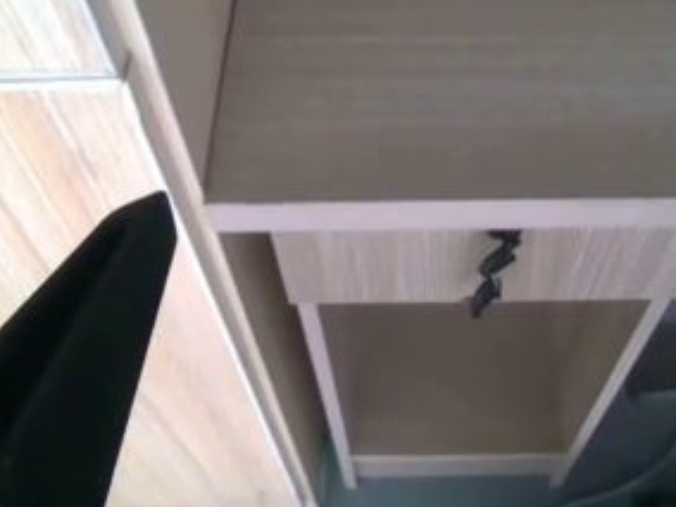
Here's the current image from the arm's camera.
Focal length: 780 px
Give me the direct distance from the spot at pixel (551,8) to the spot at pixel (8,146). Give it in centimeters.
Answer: 34.8cm
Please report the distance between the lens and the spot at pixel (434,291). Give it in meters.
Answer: 0.547m
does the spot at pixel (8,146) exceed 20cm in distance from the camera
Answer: yep
